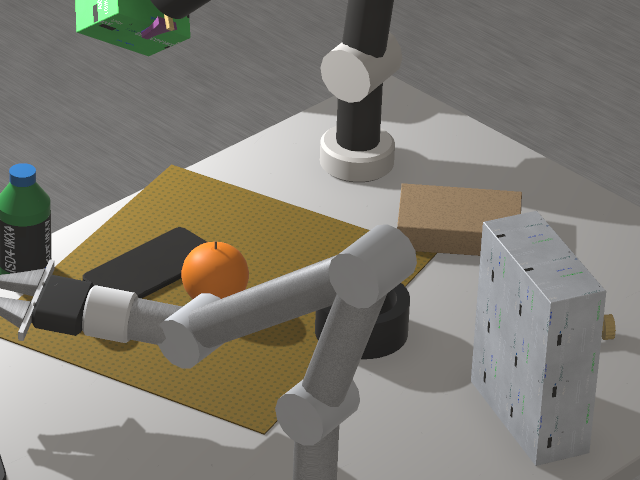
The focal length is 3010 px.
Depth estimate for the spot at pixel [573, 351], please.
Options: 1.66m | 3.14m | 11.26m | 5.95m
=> 3.14m
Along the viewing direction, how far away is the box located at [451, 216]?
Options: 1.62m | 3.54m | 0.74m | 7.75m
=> 3.54m
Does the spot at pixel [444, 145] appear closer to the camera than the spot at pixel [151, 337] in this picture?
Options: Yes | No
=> No
